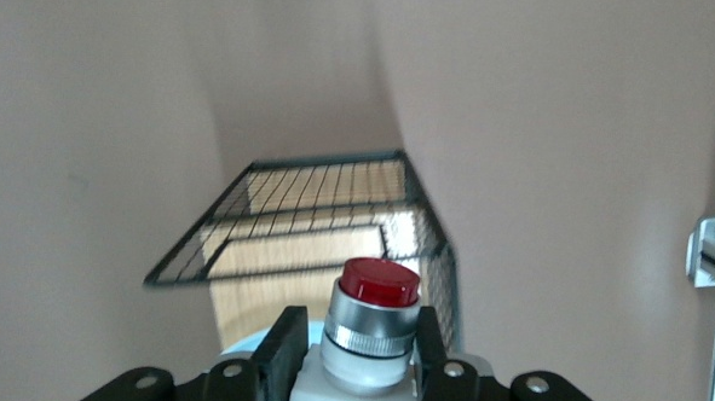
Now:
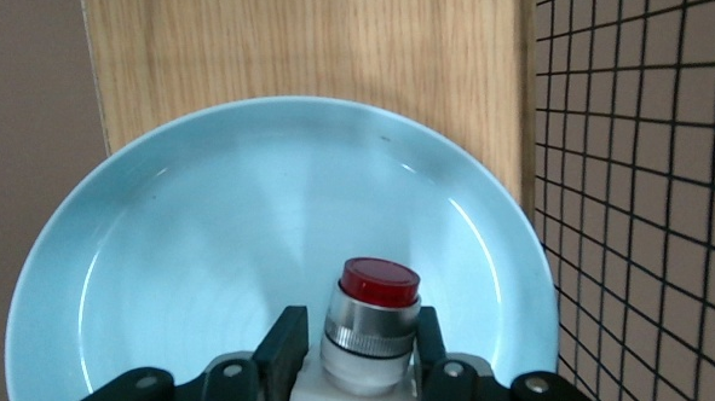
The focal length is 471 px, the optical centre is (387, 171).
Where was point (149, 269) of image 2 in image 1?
hidden
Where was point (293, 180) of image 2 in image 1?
hidden
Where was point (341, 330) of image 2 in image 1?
moved
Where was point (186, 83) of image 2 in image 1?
[256, 306]
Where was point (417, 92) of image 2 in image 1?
hidden
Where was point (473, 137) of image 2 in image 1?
hidden
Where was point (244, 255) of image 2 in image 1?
hidden
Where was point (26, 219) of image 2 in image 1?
[150, 310]
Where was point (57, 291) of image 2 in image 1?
out of view
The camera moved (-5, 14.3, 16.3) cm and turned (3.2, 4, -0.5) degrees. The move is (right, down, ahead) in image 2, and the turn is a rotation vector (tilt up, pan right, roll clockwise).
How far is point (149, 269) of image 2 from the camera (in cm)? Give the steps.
In image 1: hidden, so can't triangulate
Estimated depth ≈ 16.2 cm
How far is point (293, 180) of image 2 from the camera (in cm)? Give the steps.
In image 1: hidden, so can't triangulate
Estimated depth ≈ 16.3 cm
